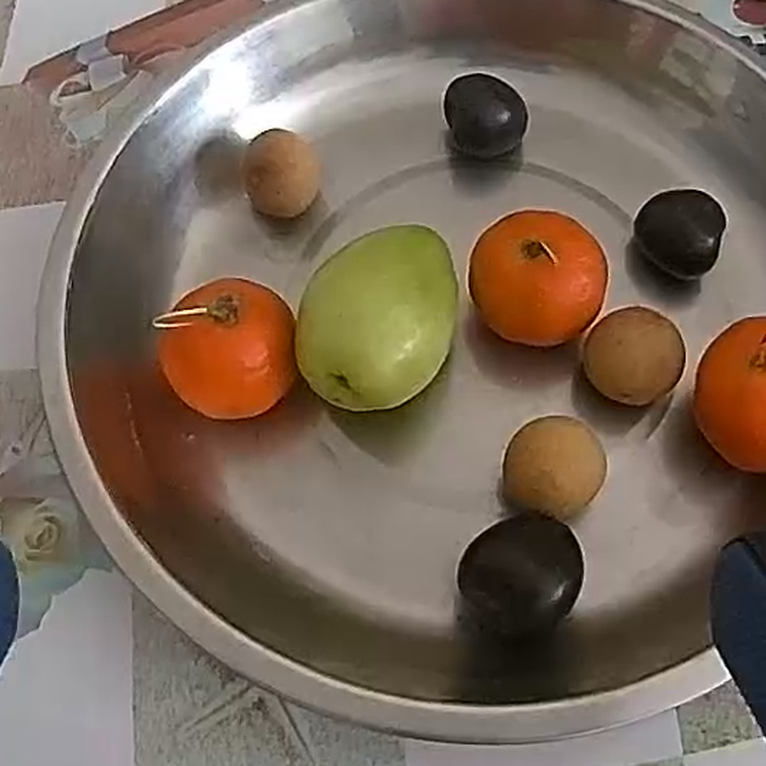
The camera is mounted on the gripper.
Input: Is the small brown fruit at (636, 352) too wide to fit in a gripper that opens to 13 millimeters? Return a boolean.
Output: True
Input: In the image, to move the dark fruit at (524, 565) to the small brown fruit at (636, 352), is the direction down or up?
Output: Up
